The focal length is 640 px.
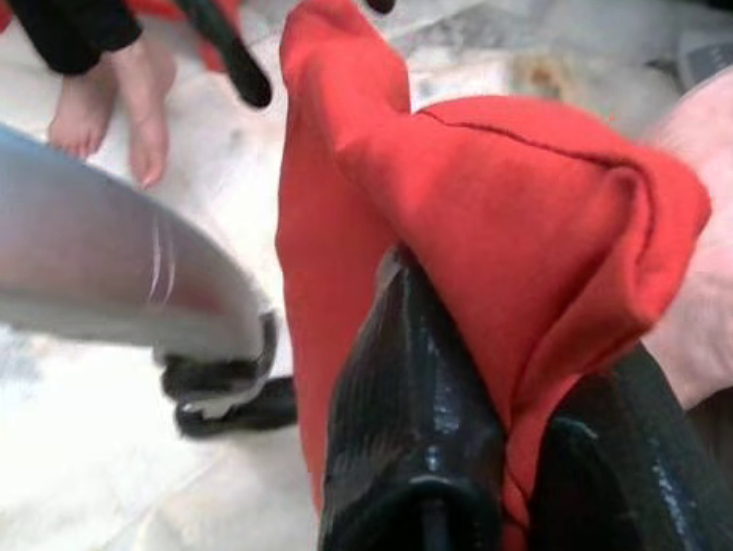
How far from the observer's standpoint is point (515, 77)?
1141mm

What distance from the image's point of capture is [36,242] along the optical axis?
291 mm

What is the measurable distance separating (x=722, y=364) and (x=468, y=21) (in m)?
0.841

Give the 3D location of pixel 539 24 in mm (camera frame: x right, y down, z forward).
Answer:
(328, -477, 1200)

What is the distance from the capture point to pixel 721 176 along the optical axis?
27.14 inches

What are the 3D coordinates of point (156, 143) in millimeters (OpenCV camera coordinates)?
(-335, -211, 1047)

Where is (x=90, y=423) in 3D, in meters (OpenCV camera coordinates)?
(-0.379, 0.203, 0.899)

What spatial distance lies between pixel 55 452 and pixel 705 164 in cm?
90.1

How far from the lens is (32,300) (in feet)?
0.972

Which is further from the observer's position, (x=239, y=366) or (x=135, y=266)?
(x=239, y=366)

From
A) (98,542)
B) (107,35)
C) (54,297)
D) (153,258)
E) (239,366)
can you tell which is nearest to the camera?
(54,297)

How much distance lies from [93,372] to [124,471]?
15.6 cm

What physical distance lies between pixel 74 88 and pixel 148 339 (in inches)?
36.18

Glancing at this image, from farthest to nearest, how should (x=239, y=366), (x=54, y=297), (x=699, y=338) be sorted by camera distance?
(x=699, y=338) > (x=239, y=366) > (x=54, y=297)

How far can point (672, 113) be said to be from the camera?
0.781 m

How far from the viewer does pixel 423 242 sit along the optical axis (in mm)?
70

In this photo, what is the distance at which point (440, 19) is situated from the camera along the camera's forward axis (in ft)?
3.982

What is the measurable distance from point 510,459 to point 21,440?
3.229 ft

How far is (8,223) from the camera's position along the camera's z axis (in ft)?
0.916

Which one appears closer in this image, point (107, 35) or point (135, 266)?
point (135, 266)

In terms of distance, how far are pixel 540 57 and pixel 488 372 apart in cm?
121.5

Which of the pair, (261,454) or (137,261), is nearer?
(137,261)

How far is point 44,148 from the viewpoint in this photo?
31.0 cm
